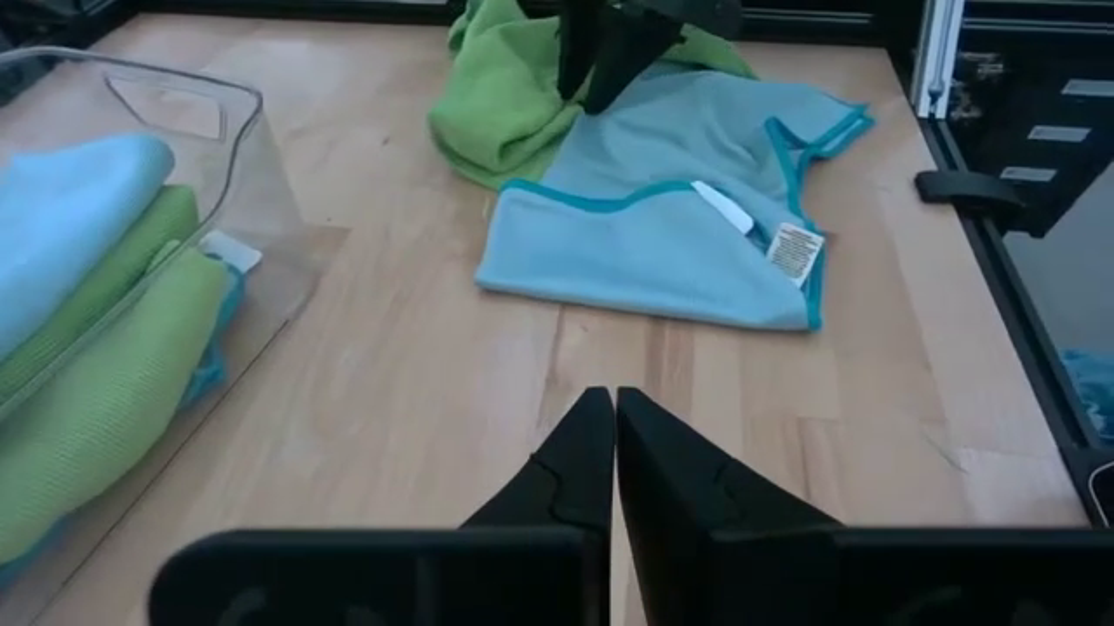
**Suppose the white tag located at 794,251 gets bumped rightward in the photo. Does that move it toward the centre?
(A) no
(B) yes**
(A)

**Sharing only one half of the picture, left or right, which half would mostly show the white tag located at 794,251?
(A) right
(B) left**
(A)

**If you kept only the pixel columns with index below width / 2, would the part of the light blue towel located at 79,190 still be visible?
(A) no
(B) yes**
(B)

